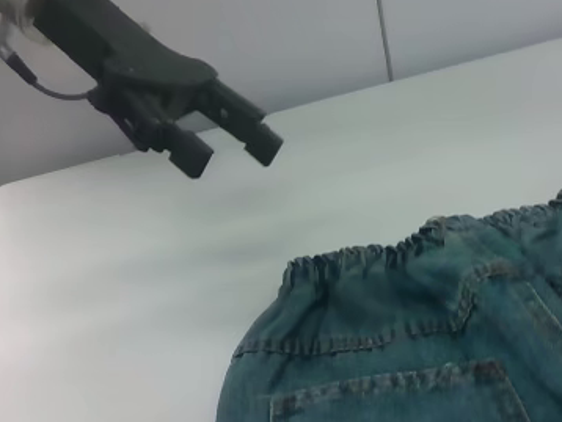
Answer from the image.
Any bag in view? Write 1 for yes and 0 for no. 0
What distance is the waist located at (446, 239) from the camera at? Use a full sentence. The photo places the waist located at (446, 239) at a depth of 547mm.
